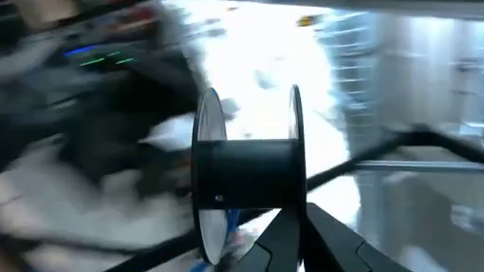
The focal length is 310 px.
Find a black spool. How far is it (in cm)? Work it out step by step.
Location: (248, 170)
Edge pixels: (192, 177), (305, 172)
Apparent size = sqrt((305 - 192)^2 + (177 - 172)^2) = 113 px
True size ≈ 4.0 cm
Distance = focal length * true size / apparent size = 310 * 4.0 / 113 = 11.0 cm
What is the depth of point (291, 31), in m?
3.23
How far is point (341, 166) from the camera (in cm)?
85.7
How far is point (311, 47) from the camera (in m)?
3.21
